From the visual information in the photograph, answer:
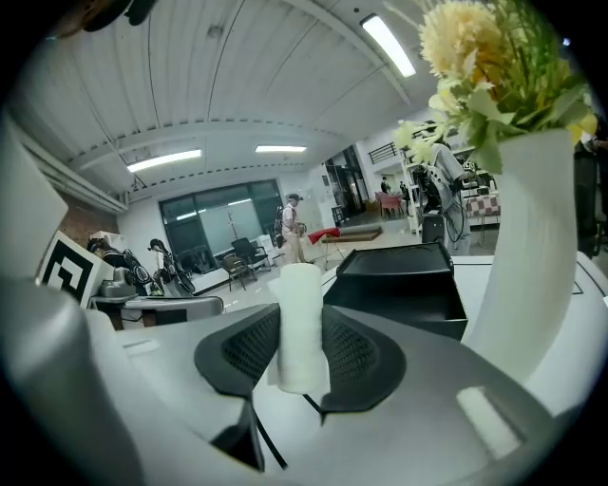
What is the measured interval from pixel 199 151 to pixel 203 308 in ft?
8.784

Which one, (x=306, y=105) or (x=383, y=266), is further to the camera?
(x=306, y=105)

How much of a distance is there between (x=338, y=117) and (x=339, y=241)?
10.120 ft

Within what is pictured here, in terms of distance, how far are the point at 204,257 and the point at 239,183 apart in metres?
2.400

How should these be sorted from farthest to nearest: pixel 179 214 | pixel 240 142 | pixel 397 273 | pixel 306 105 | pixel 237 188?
1. pixel 237 188
2. pixel 179 214
3. pixel 240 142
4. pixel 306 105
5. pixel 397 273

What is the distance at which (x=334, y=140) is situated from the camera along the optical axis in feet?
10.797

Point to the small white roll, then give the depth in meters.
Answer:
(299,317), 0.086 meters

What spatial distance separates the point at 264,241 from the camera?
3.699 m

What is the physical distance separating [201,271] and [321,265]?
10.470 ft

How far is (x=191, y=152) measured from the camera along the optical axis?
5.496 feet

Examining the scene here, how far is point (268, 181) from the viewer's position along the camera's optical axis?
4504 millimetres

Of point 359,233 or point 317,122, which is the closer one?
point 317,122

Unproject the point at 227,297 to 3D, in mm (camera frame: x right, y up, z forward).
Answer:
(-1484, -1147, 2466)

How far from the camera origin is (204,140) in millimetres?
1960

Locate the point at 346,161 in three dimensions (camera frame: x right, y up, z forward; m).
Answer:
(1.562, 2.855, 4.857)

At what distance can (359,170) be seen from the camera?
5.050 m

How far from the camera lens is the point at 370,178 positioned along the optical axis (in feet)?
16.023

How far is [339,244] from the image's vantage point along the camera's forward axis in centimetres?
371.9
